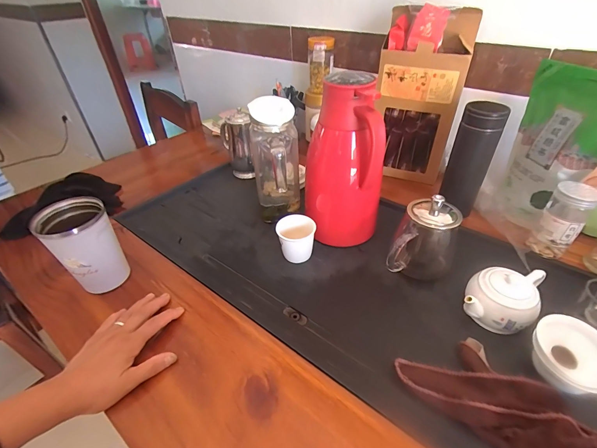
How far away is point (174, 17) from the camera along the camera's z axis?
106.7 centimetres

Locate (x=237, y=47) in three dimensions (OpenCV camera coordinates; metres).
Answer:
(-0.196, -0.564, 1.000)

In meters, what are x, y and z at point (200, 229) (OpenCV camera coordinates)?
(-0.194, 0.012, 0.620)

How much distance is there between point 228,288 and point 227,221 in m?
0.186

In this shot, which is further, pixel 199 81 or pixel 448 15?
pixel 199 81

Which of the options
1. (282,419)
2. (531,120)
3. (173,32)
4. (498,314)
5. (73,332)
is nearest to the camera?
(282,419)

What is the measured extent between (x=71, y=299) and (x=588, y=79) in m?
0.793

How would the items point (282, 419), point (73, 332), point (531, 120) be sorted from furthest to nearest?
point (531, 120)
point (73, 332)
point (282, 419)

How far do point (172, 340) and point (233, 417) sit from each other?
0.440 feet

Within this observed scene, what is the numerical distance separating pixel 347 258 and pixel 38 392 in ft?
1.366

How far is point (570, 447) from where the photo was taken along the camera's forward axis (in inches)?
10.55

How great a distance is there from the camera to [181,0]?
1.023 m

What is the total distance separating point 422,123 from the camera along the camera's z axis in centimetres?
61.5

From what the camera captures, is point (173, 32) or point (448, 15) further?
point (173, 32)

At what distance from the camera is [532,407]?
0.312 metres

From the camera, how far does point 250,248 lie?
556 millimetres

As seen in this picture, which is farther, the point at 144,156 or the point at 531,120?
the point at 144,156

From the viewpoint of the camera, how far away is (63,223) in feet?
1.421

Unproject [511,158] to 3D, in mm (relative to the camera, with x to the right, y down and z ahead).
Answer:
(399, -123, 569)

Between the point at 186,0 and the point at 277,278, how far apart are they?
100.3 centimetres

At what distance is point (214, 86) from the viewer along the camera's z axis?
1.177 metres

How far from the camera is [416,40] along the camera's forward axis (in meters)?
0.543

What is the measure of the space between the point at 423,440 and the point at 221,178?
637mm
